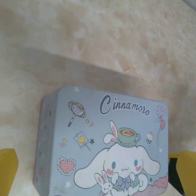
Operator: I want to know how far the spot at <71, 109> is from the camera.
Options: 2.8 inches | 4.2 inches | 6.3 inches | 9.3 inches
Robot: 6.3 inches
Operator: Please verify whether the lens is less than 31 inches from the spot at <146, 49>.
Options: Yes | No
Robot: Yes
Operator: What is the depth value of the tin seen at <102, 139>?
Options: 6.9 inches | 3.6 inches
Robot: 6.9 inches
Operator: Is the camera more than 12 inches away from the spot at <98, 180>?
Options: Yes | No
Robot: No
Operator: Would you say the spot at <85, 122> sits under 2.9 inches away from the camera?
Options: Yes | No
Robot: No
Operator: What distance separates the spot at <15, 74> from the camera?
Options: 8.0 inches | 4.4 inches
Robot: 8.0 inches
